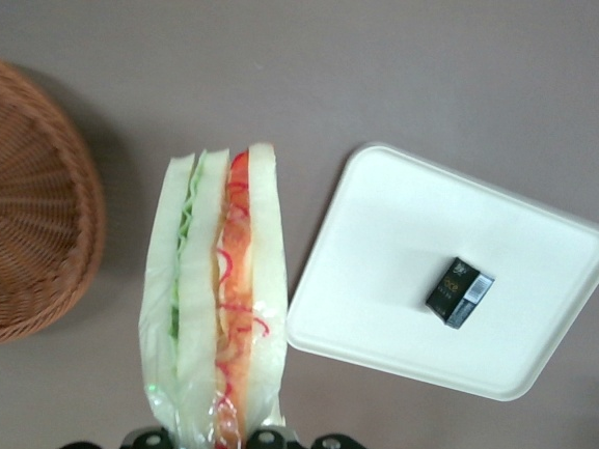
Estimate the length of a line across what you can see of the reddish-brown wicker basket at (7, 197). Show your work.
Real span ≈ 25.7 cm
Edge pixels: (20, 74), (20, 336)
Span in pixels = 336 - 74 = 262 px
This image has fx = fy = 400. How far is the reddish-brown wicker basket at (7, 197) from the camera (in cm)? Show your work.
Distance from the camera = focal length * real span / span in pixels = 400 * 25.7 / 262 = 39.2 cm
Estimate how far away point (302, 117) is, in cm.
42.9
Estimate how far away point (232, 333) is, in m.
0.126
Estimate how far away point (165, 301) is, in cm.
13.4
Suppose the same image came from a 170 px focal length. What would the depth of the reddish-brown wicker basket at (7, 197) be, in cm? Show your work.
Distance from the camera = focal length * real span / span in pixels = 170 * 25.7 / 262 = 16.7 cm
